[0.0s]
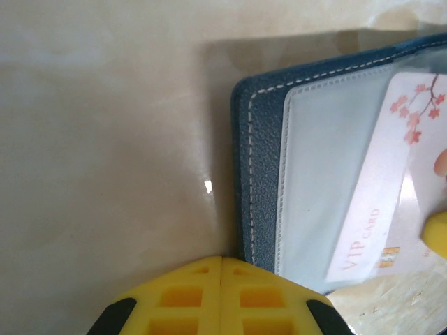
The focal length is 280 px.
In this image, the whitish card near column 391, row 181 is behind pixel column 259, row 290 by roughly 2.8cm.
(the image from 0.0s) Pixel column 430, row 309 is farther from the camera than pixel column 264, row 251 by 15.9cm.
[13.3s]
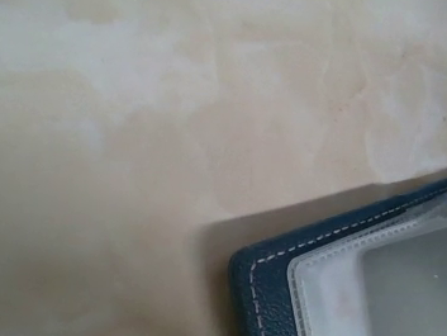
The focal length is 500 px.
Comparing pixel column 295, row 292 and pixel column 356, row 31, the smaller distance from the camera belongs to pixel column 295, row 292.
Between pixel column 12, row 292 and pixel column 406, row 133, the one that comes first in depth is pixel column 12, row 292.
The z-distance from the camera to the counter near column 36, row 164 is 8.2cm.
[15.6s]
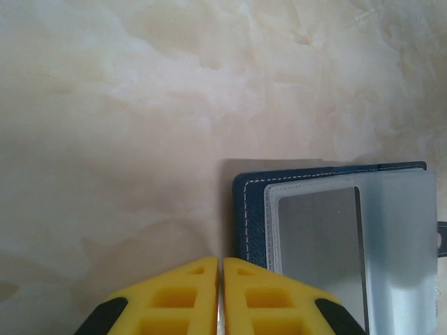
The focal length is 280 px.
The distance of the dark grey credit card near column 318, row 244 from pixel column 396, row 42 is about 15.4cm.
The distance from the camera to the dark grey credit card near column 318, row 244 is 11.5cm.
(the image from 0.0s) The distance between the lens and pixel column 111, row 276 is 7.4cm.
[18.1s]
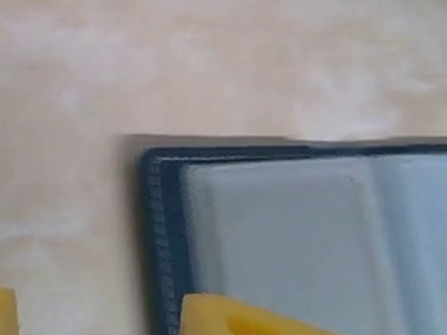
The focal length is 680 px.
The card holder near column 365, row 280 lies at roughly 20.2cm from the camera.
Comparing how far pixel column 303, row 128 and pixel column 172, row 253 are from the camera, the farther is pixel column 303, row 128.
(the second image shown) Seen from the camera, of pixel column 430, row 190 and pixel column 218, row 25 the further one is pixel column 430, row 190.
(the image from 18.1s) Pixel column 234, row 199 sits 18.2cm from the camera.
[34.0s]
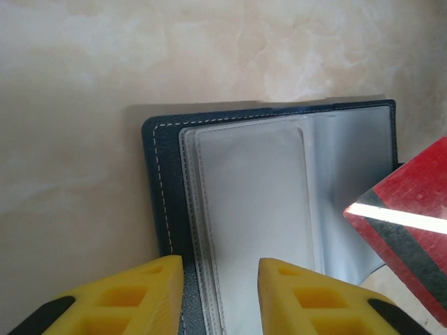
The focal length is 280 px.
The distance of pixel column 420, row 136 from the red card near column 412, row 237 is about 11.3cm.
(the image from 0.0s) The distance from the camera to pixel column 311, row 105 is 7.3cm.
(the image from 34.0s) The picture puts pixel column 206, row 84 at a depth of 10.9cm.
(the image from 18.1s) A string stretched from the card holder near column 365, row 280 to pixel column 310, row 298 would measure 2.1cm.
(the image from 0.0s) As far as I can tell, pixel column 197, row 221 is 8.1cm from the camera.
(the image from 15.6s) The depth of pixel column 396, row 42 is 18.1cm.
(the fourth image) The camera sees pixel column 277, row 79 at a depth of 21.1cm.
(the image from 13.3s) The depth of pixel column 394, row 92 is 14.1cm.
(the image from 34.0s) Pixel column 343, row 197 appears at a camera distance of 14.3cm.
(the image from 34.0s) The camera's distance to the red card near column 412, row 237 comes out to 12.4cm.
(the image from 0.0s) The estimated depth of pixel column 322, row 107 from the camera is 7.5cm.
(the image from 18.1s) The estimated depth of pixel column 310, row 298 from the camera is 18.9cm.
